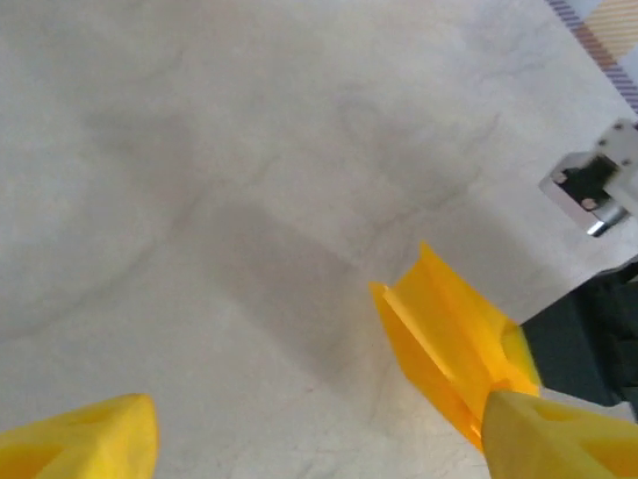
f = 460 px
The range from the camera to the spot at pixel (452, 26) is 58.7 centimeters.
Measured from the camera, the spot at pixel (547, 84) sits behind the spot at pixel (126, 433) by 51.0 centimeters.
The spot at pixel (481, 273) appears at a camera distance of 41.1 centimeters.
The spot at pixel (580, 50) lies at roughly 65.7 centimeters from the camera.
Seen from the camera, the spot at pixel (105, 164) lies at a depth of 35.2 centimeters.
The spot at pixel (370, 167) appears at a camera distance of 43.0 centimeters.
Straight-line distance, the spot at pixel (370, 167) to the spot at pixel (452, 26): 28.7 centimeters.
